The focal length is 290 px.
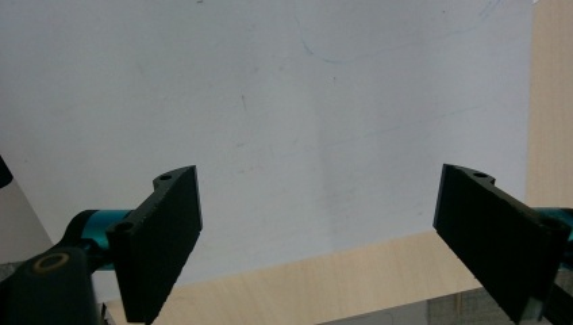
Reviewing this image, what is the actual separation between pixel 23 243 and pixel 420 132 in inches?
16.91

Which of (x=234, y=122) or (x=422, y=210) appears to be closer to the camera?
(x=234, y=122)

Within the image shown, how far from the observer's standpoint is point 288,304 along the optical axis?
362 millimetres

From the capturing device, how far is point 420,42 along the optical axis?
262 mm

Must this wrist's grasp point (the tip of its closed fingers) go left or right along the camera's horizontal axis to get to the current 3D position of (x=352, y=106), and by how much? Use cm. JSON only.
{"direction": "right", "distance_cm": 5.3}

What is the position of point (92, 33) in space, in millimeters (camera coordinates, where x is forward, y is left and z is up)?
(248, 165, 110)

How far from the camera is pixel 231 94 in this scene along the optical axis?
26.8cm

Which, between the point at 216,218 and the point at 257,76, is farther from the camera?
the point at 216,218

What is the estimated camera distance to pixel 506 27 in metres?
0.26

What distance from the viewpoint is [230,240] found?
315 millimetres

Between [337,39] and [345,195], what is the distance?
0.494 ft

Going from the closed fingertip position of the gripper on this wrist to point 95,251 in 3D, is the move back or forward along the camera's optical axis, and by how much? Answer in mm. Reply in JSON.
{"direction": "back", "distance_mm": 43}

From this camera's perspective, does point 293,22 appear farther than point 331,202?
No

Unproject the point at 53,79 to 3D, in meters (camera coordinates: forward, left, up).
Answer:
(0.258, 0.206, 0.073)

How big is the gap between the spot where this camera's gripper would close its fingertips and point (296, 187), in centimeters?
18.8

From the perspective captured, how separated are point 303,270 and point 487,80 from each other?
27.6 cm

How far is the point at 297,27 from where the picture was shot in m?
0.25

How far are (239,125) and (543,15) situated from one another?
301 millimetres

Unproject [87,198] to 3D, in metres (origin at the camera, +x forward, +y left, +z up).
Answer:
(0.293, 0.200, -0.036)

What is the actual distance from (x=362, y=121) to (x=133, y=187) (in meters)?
0.23

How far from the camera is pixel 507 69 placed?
273 millimetres

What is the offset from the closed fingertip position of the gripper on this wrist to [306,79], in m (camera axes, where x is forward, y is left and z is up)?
(0.155, -0.009, 0.082)

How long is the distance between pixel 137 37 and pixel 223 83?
81 millimetres

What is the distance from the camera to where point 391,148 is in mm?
291

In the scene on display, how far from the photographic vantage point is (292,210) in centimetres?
30.7
